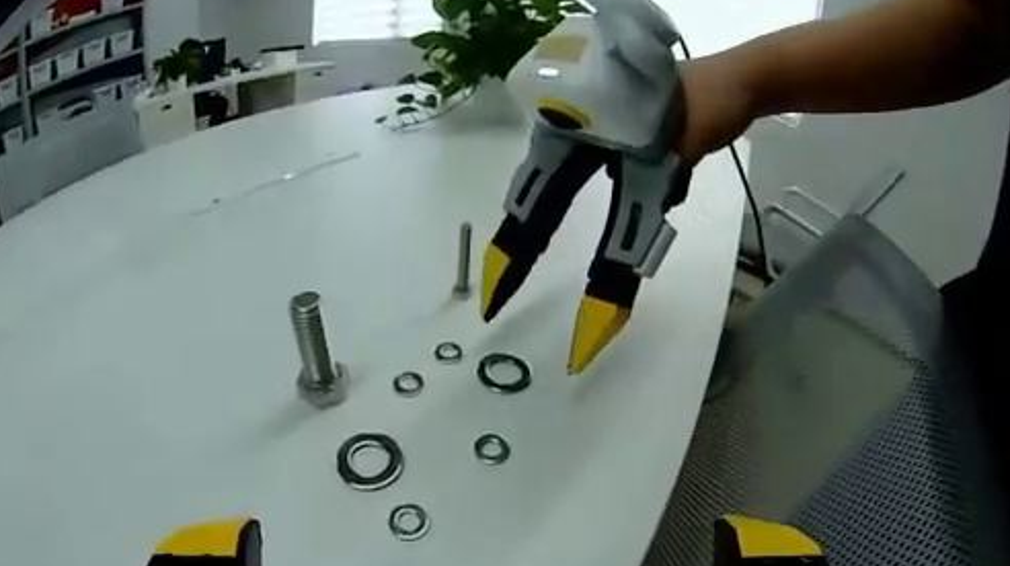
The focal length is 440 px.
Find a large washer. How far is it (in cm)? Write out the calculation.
Pixel: (503, 372)
Edges: (477, 373), (530, 373)
Span in the image = 530 - 477 = 53 px
True span ≈ 3.5 cm
Depth = focal length · true span / span in the image = 440 · 3.5 / 53 = 29.1 cm
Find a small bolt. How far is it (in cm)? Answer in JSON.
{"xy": [462, 259], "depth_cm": 33.0}
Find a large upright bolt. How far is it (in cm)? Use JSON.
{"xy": [315, 347], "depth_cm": 22.8}
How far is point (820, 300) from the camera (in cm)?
26.1
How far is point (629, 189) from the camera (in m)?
0.21
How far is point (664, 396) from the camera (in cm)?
27.7
